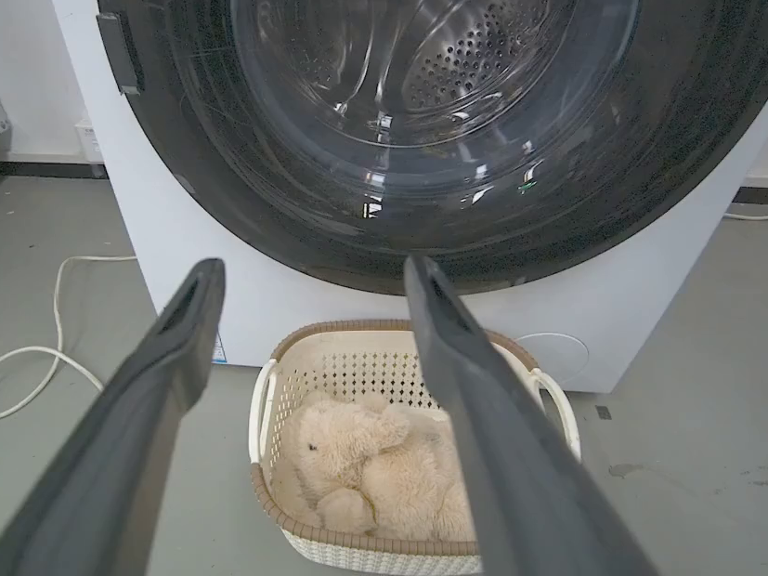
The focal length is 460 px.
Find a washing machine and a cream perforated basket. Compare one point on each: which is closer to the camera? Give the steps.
Washing machine: pixel (480, 95), depth ≈ 41.4 cm
Cream perforated basket: pixel (352, 360), depth ≈ 56.9 cm
Depths: 41.4 < 56.9
Closer to the camera: washing machine
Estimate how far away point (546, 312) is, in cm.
51.8
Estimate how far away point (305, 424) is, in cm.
49.1
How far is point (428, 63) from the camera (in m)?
0.406
